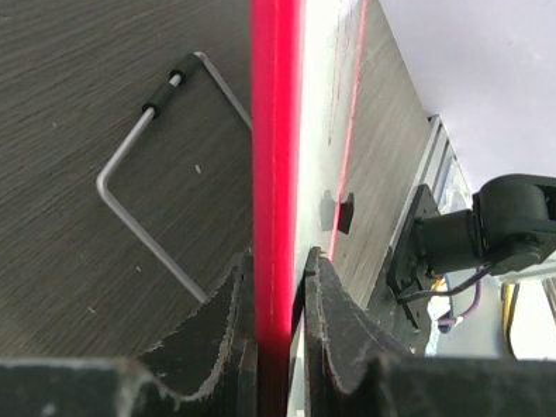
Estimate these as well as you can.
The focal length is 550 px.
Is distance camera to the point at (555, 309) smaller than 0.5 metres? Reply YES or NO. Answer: NO
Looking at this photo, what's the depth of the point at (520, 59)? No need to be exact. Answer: 0.76 metres
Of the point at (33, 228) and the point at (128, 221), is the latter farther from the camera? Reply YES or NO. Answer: YES
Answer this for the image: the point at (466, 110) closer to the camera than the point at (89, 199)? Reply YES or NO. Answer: NO
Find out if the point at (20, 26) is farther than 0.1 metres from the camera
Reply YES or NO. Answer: YES
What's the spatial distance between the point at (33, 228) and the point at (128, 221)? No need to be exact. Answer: 0.05 metres
